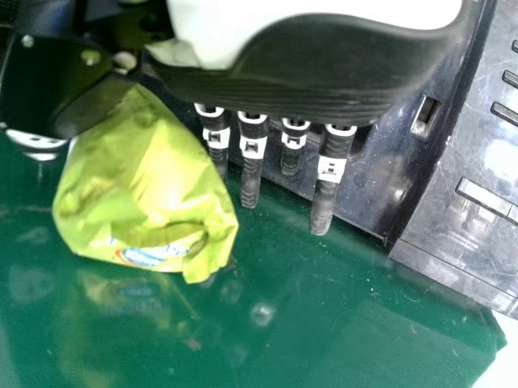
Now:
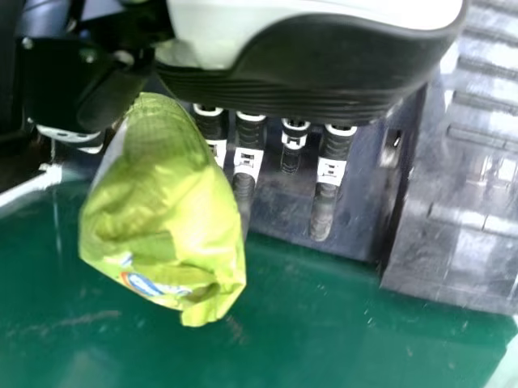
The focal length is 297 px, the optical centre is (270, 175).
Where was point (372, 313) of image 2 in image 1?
[375, 282]
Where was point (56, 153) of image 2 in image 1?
hidden
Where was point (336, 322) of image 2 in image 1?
[340, 282]
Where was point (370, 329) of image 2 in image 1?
[371, 296]
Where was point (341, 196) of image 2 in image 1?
[363, 154]
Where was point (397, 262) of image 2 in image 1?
[414, 232]
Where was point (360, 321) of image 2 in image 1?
[364, 287]
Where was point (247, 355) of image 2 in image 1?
[241, 294]
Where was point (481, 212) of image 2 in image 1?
[508, 198]
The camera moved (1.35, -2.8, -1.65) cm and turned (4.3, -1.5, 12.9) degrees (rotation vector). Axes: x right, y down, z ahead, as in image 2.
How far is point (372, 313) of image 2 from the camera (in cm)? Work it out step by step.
Same point in image 1: (375, 282)
Lens distortion: too large to triangulate
Estimated depth: about 16.0 cm
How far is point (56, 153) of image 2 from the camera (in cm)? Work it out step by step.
Same point in image 1: hidden, so can't triangulate
Estimated depth: about 28.8 cm
